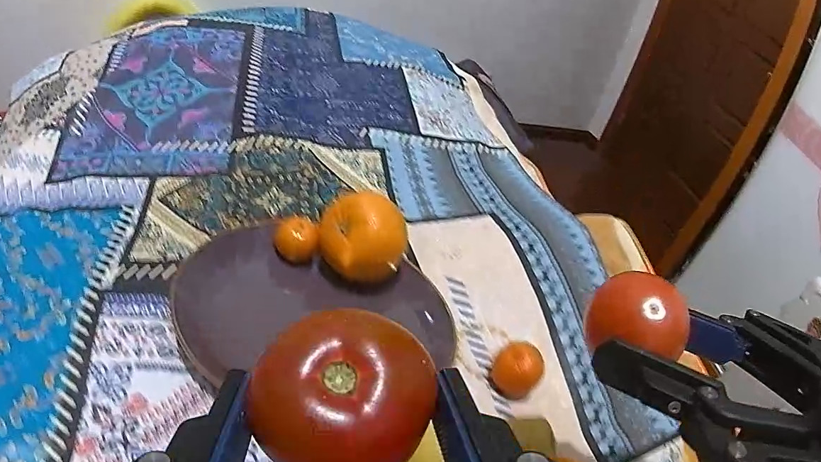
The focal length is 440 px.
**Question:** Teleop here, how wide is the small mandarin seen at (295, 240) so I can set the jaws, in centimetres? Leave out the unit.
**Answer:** 3.6

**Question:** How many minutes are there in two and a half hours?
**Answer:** 150 minutes

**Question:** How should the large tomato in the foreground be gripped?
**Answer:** Gently, to avoid bruising it

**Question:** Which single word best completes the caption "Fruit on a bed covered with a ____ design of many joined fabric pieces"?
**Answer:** Patchwork

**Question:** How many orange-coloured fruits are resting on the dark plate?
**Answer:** Two fruits

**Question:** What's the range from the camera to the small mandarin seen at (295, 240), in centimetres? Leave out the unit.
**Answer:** 32.7

